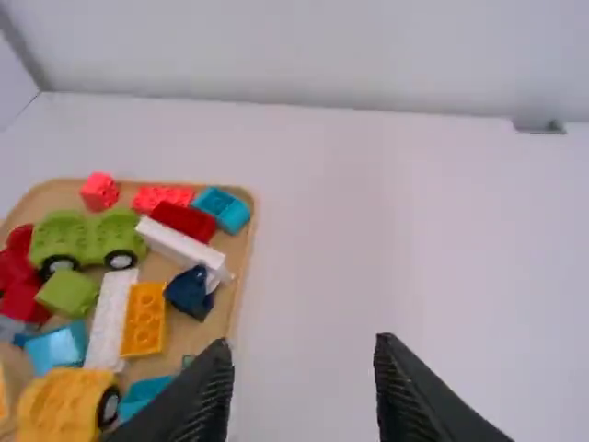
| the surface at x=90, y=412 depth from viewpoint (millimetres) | 247 |
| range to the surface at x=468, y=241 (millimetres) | 373 |
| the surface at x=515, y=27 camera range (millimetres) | 440 |
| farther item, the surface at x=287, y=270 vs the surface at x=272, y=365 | surface at x=287, y=270 |
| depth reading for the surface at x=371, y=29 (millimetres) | 463 |
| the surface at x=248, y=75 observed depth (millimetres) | 536 |
